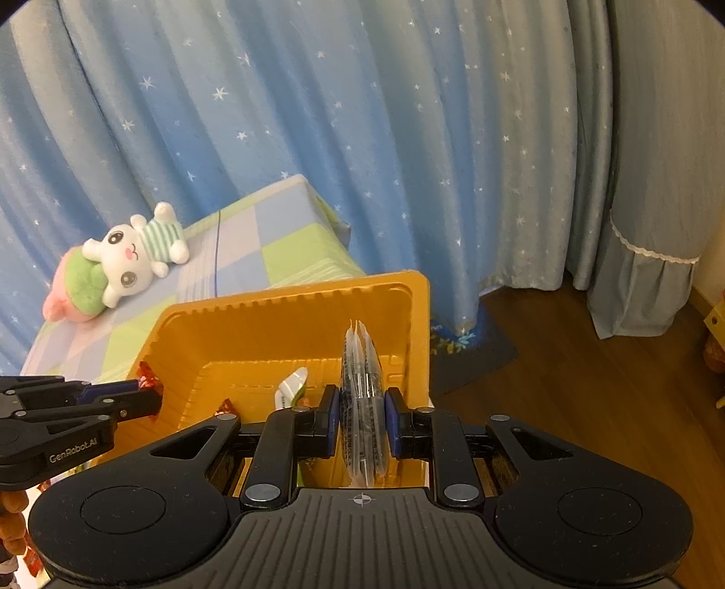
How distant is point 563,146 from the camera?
0.76 m

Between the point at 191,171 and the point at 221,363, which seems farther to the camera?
the point at 191,171

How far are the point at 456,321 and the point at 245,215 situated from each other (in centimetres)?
77.9

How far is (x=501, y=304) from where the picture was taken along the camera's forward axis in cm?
121.5

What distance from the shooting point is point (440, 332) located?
1.20m

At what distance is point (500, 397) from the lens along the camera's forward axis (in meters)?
0.99

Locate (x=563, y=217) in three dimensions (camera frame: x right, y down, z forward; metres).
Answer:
(0.660, -0.315, 0.933)

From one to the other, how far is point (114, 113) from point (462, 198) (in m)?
0.83

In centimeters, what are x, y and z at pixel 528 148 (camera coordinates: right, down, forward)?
(50.0, -48.9, 83.3)

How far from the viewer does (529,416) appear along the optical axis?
0.92 meters

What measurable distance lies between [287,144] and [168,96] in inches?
11.53

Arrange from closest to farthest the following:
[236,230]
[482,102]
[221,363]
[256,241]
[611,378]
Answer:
[221,363] → [256,241] → [236,230] → [482,102] → [611,378]

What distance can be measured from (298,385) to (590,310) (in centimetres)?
122.7

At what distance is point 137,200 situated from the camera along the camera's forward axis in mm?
587

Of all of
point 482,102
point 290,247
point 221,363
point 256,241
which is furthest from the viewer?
point 482,102

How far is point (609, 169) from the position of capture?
2.471 feet

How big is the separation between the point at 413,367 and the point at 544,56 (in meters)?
0.94

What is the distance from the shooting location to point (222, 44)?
44.1 cm

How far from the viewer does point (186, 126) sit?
1.905ft

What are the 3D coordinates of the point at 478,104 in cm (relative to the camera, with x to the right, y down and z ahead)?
(30.7, -54.0, 72.1)

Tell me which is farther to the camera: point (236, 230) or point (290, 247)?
point (236, 230)

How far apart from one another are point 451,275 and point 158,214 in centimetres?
76.9

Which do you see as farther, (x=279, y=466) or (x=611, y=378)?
(x=611, y=378)
